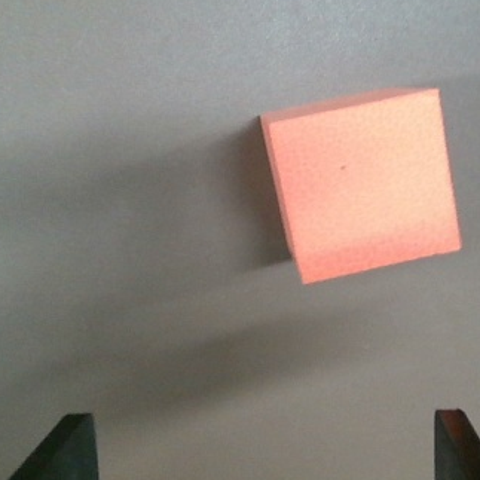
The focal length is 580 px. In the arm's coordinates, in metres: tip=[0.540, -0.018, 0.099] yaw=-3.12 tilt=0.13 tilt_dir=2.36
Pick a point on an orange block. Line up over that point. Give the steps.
Orange block: pixel (358, 162)
Where the gripper would land: (258, 291)
Gap right in the picture ≈ 0.035 m
Gap up in the picture ≈ 0.065 m
Picture right, in the arm's axes = (cos(yaw), sin(yaw)) = (cos(-3.12), sin(-3.12)) = (-1.000, -0.022)
Picture up, in the arm's axes = (-sin(yaw), cos(yaw)) = (0.022, -1.000)
Move = gap right × picture right + gap up × picture up = 0.035 × (-1.000, -0.022) + 0.065 × (0.022, -1.000) = (-0.034, -0.066) m
Target = tip + move = (0.540, -0.018) + (-0.034, -0.066) = (0.506, -0.084) m
Length of the move = √((-0.034)² + (-0.066)²) = 0.074 m
Lined up before the move (within 0.02 m)? 0.074 ≥ 0.02, so no
